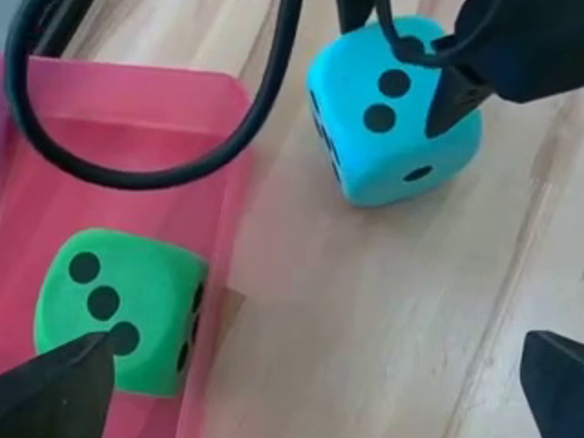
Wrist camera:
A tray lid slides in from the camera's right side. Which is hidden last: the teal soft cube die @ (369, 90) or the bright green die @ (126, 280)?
the bright green die

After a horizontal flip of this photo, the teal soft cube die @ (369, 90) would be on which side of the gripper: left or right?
left

